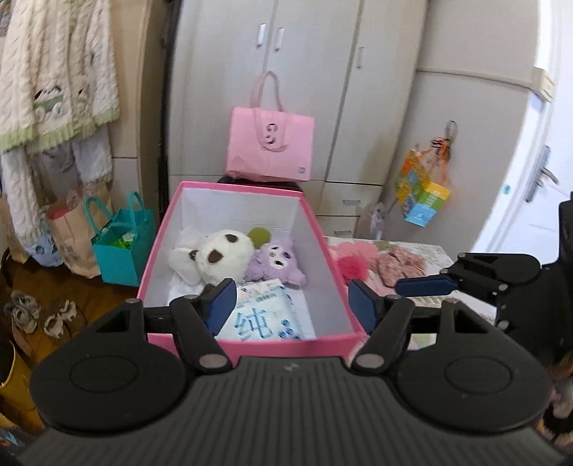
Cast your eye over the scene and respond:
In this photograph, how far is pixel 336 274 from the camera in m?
0.29

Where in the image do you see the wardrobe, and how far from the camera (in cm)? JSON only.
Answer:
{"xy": [322, 71], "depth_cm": 95.7}

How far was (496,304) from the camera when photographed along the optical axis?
0.13 m

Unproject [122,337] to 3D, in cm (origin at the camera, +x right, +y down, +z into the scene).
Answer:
(-4.8, 3.3, 6.0)

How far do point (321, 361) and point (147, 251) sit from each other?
110.0 cm

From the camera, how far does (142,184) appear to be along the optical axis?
1.13 metres

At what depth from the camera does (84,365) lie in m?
0.04

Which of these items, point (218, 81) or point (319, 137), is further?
point (319, 137)

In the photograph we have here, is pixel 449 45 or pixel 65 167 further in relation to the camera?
pixel 65 167

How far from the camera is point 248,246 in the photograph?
0.35m

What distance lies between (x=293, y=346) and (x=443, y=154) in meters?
0.96

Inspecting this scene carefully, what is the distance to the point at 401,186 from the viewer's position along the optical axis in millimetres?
1063

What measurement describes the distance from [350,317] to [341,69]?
1.03 meters

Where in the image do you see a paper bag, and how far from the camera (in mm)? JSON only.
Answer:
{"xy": [71, 236], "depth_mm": 772}

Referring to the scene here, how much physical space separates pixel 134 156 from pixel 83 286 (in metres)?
0.69

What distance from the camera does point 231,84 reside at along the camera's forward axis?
0.91 m

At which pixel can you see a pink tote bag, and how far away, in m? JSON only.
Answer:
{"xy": [270, 147], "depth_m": 0.958}

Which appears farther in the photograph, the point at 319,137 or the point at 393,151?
the point at 393,151

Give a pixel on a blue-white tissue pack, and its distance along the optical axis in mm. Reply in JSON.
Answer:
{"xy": [261, 315], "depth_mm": 303}

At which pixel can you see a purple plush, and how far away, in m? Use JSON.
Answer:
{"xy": [275, 261], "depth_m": 0.397}

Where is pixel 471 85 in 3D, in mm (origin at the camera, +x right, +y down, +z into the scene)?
(691, -515, 740)

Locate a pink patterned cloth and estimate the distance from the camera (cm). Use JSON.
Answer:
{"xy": [400, 263], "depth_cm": 47.3}

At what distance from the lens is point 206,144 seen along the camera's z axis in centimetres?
100.8
